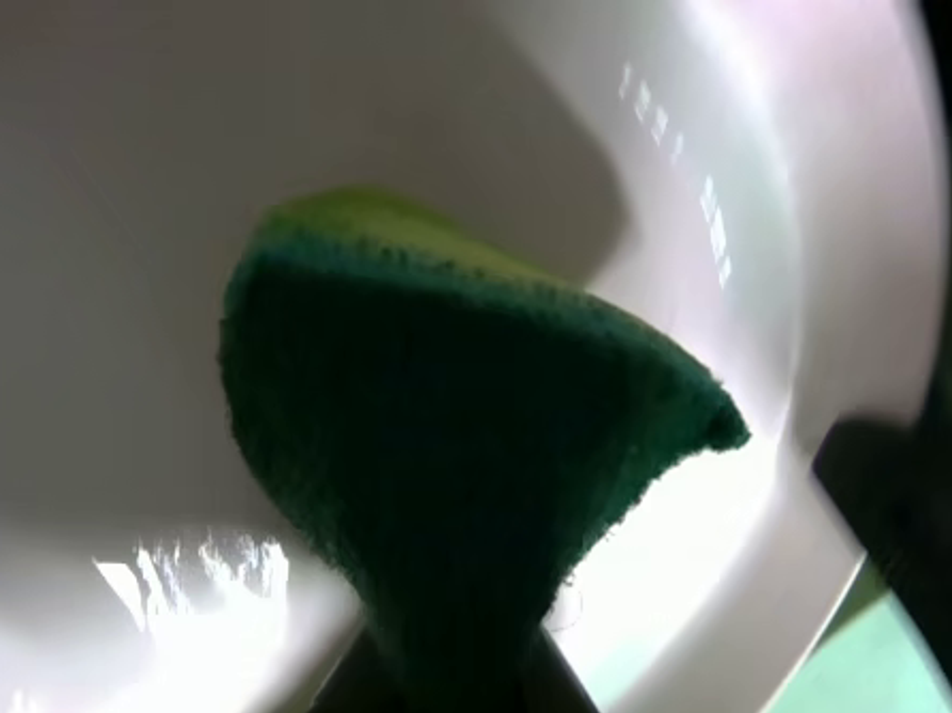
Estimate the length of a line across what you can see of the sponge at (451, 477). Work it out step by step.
Real span ≈ 4.4 cm
Edges: (223, 321), (577, 563)
Apparent span = sqrt((577 - 223)^2 + (563 - 321)^2) = 429 px
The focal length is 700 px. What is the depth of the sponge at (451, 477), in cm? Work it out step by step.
Depth = focal length * real span / apparent span = 700 * 4.4 / 429 = 7.2 cm
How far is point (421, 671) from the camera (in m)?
0.069
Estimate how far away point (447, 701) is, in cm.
6.9
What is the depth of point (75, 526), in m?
0.088
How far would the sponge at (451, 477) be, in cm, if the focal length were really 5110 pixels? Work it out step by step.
Depth = focal length * real span / apparent span = 5110 * 4.4 / 429 = 52.4 cm
